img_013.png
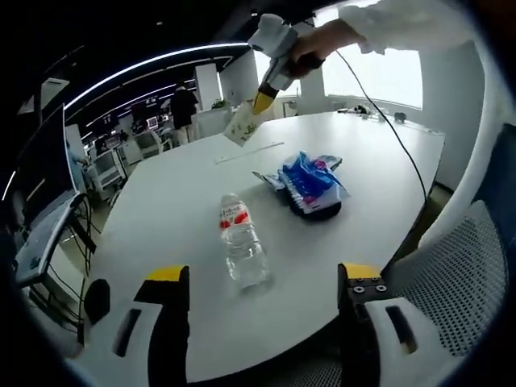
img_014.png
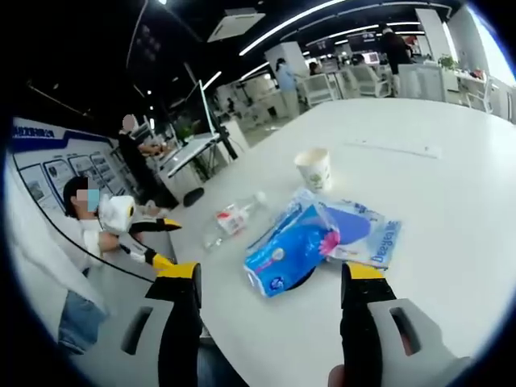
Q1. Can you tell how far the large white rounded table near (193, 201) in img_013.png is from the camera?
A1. 39.6 centimeters

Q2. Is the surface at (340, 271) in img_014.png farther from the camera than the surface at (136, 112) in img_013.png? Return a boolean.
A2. false

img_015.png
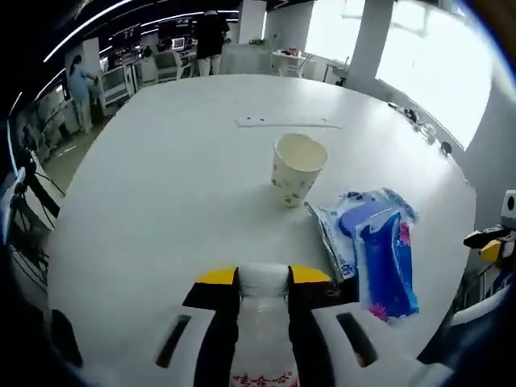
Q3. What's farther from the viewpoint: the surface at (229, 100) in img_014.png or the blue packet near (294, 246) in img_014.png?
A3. the surface at (229, 100) in img_014.png

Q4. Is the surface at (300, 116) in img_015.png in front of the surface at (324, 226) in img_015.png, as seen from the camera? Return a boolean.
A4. false

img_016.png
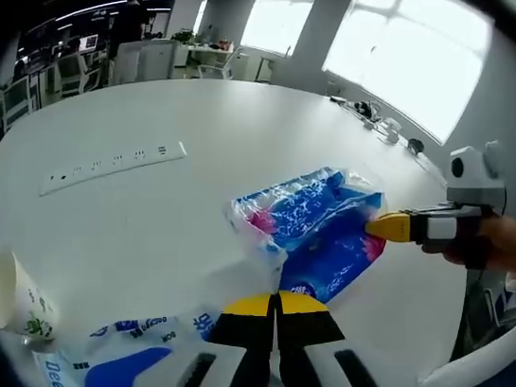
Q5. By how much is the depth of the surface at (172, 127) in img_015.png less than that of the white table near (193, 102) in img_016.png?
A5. 17.5 centimeters

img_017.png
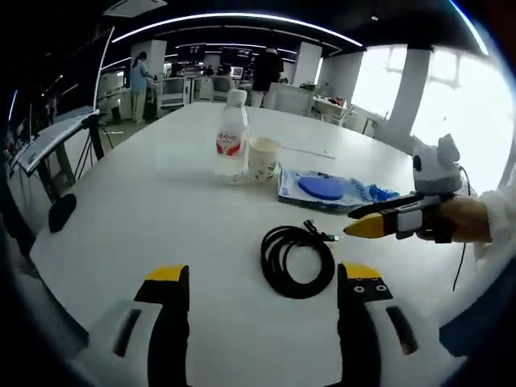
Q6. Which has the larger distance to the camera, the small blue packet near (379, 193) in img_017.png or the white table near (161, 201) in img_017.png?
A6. the small blue packet

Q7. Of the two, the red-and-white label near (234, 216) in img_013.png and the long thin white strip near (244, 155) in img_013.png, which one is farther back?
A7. the long thin white strip

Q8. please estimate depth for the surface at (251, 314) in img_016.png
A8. 8.0 centimeters

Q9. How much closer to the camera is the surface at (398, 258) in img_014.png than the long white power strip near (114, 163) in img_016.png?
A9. 9.5 centimeters

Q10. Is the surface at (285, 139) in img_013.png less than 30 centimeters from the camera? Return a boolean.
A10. false

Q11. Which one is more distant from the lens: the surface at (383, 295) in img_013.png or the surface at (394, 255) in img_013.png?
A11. the surface at (394, 255) in img_013.png

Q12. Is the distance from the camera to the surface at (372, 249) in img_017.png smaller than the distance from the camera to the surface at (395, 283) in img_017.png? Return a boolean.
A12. false

